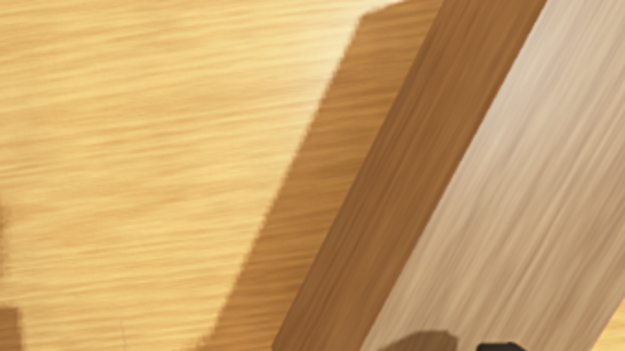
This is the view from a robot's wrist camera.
the surface at <254, 13> further than 2 inches from cam Yes.
Let me know the depth of the block at <526, 176>. Use inches. Answer in a sentence. The distance from the camera to the block at <526, 176> comes out to 3.9 inches.
At what distance from the camera does the surface at <63, 183> appear? Use inches. Answer in a sentence. In this image, the depth of the surface at <63, 183> is roughly 5.0 inches.
What is the distance between the camera and the surface at <182, 185>? Use inches. Tell me briefly. The surface at <182, 185> is at a depth of 5.4 inches.
Which is closest to the camera between the surface at <50, 119> and the surface at <539, 67>? Answer in a sentence. Depth-wise, of the surface at <50, 119> and the surface at <539, 67>, the nearer is the surface at <539, 67>.
